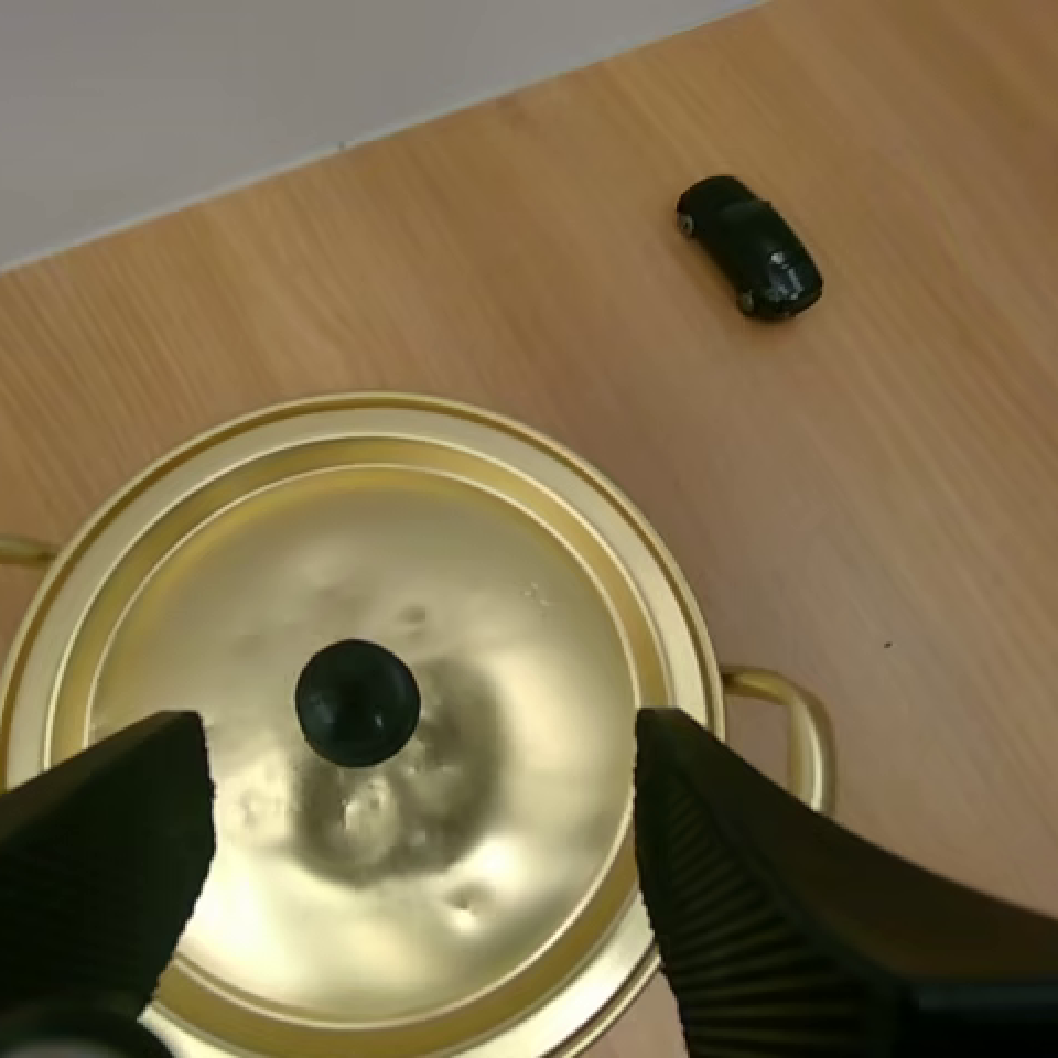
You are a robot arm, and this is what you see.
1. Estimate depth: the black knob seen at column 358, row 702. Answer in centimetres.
The range from the camera to the black knob seen at column 358, row 702 is 17.6 centimetres.
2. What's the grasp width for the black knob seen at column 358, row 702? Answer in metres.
Width-wise, the black knob seen at column 358, row 702 comes in at 0.025 metres.
